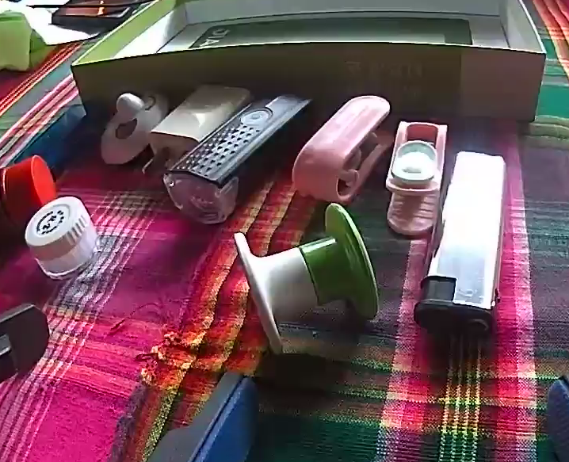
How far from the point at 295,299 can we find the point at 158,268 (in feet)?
0.209

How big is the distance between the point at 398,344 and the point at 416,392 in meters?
0.016

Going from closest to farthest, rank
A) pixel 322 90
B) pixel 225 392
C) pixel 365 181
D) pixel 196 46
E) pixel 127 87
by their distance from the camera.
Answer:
pixel 225 392, pixel 365 181, pixel 322 90, pixel 127 87, pixel 196 46

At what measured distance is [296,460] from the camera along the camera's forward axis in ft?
0.362

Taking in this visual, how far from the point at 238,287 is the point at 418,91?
120 mm

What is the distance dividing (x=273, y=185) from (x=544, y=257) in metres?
0.104

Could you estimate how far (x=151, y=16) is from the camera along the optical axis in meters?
0.309

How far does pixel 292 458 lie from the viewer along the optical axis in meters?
0.111

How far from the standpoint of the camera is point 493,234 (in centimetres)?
14.0

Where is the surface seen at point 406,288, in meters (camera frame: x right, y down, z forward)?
(0.036, 0.017, 0.143)

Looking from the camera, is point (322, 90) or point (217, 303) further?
point (322, 90)

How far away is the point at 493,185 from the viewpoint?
15.7 cm

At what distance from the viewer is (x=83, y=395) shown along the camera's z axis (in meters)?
0.135

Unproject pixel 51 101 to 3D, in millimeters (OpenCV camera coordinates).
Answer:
(-170, -90, 310)

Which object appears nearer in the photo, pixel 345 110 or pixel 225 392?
pixel 225 392

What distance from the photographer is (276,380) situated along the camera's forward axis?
12.8cm

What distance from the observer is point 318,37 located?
29.4 cm

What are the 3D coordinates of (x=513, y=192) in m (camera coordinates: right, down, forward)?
(0.084, -0.015, 0.166)

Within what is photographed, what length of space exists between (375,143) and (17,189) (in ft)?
0.481

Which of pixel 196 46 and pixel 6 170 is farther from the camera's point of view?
pixel 196 46

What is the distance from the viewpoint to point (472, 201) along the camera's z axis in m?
0.151

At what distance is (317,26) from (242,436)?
277 mm

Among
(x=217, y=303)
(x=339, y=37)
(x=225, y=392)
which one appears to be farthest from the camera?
(x=339, y=37)
